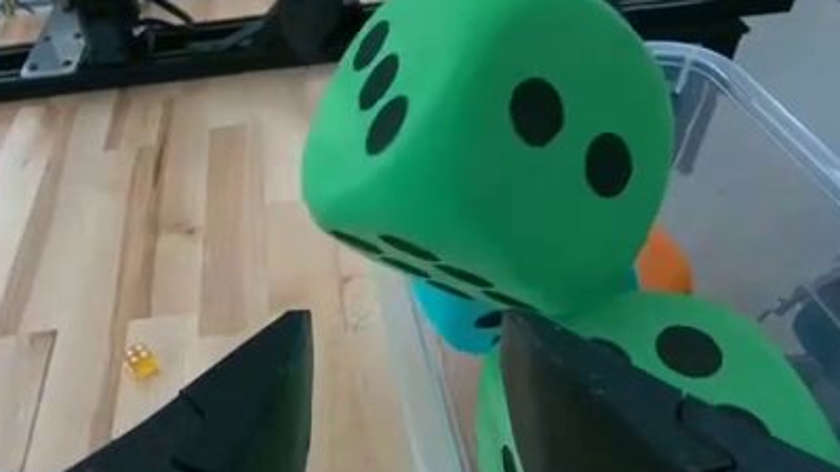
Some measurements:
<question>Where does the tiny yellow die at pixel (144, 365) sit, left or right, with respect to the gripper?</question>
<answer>Easy: left.</answer>
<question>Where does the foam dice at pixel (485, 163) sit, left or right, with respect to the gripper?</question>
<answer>Easy: right.</answer>
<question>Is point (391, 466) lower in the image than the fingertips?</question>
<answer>Yes.</answer>
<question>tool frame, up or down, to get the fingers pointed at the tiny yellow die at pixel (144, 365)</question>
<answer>Move the gripper down.</answer>
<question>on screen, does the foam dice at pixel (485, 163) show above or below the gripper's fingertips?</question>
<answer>In the image, the foam dice at pixel (485, 163) is above the gripper's fingertips.</answer>
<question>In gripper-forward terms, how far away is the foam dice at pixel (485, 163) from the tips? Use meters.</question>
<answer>0.058 meters in the pointing direction.</answer>
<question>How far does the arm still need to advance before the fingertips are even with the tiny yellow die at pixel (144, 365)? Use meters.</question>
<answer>About 0.243 meters.</answer>
